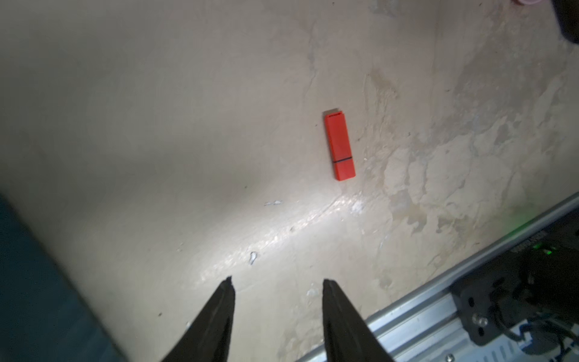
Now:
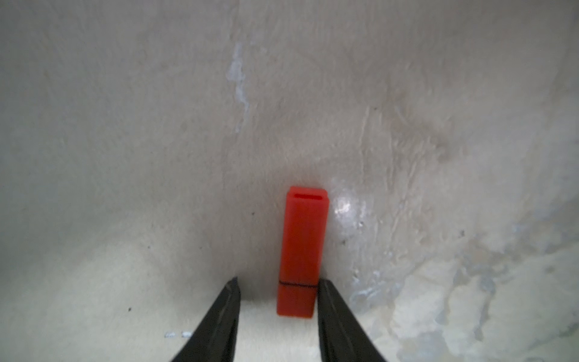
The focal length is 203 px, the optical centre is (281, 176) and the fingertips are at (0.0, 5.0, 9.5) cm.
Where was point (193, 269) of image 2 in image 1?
[284, 159]
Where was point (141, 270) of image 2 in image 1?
[255, 160]
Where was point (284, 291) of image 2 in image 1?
[336, 166]
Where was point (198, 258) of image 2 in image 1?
[288, 151]
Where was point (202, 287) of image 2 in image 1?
[288, 170]
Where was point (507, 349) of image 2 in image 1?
[437, 198]
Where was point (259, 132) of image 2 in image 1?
[320, 84]
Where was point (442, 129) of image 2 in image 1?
[395, 84]
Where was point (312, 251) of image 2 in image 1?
[346, 141]
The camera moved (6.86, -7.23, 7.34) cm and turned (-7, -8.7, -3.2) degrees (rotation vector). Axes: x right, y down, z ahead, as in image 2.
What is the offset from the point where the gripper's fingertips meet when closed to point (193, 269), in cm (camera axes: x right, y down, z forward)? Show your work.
Match in image 1: (284, 159)
Lens distortion: small
Corrected for the turn = (284, 159) rotated by (7, 8.7, 3.2) degrees = (317, 134)
Shift in y = 134 − 269 = -135 px
Pixels from centre = 134 − 176 = -42 px
Depth = (focal length × move down − pixels from centre × move ahead) ÷ shift = (203 × (-7.23) − (-42) × 7.34) ÷ (-135) = (-1467.69 − (-308.28)) ÷ (-135) = -1159.41 ÷ (-135) = 8.6 cm
Right of the camera ≈ -3.7 cm
Down from the camera ≈ 3.7 cm
From the fingertips = (right, down, depth) − fingertips = (-3.7, 3.7, 8.6) − (0.0, 5.0, 9.5) = (-3.7, -1.3, -0.9) cm
Would closing now pinch that exact spot? maybe
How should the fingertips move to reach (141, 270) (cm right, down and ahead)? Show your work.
Match in image 1: (255, 160)
Lens distortion: small
Corrected for the turn = (255, 160) rotated by (7, 8.7, 3.2) degrees = (287, 134)
Shift in x = 287 − 141 = 146 px
Pixels from centre = 287 − 281 = 6 px
Depth = (focal length × move right − pixels from centre × move ahead) ÷ shift = (203 × 6.86 − 6 × 7.34) ÷ 146 = (1392.58 − 44.04) ÷ 146 = 1348.54 ÷ 146 = 9.2 cm
Right of the camera ≈ -6.4 cm
Down from the camera ≈ 4.0 cm
From the fingertips = (right, down, depth) − fingertips = (-6.4, 4.0, 9.2) − (0.0, 5.0, 9.5) = (-6.4, -1.0, -0.3) cm
Would closing now pinch that exact spot? no
